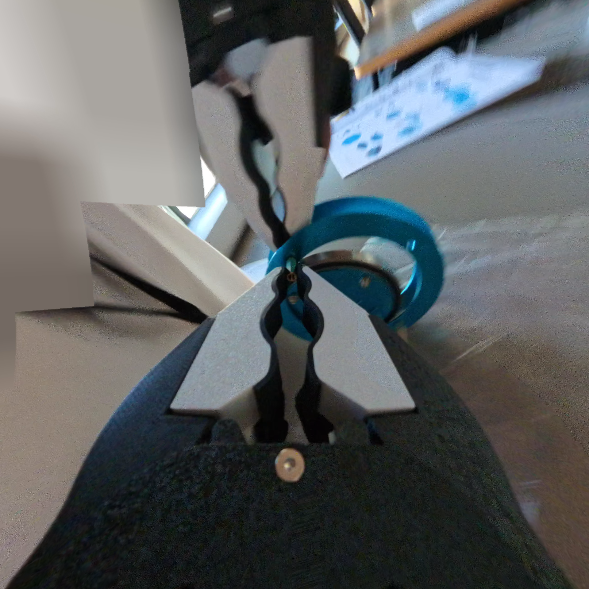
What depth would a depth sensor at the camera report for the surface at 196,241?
That's 33.1 centimetres.
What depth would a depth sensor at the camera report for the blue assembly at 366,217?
That's 13.5 centimetres.
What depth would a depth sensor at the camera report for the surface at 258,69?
That's 11.3 centimetres.
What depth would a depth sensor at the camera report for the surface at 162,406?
That's 6.4 centimetres.
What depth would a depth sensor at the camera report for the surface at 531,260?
That's 18.8 centimetres.
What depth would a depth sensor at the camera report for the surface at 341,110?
That's 13.4 centimetres.
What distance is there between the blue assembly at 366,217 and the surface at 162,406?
12.5 centimetres
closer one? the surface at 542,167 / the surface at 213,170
The surface at 213,170 is closer to the camera.
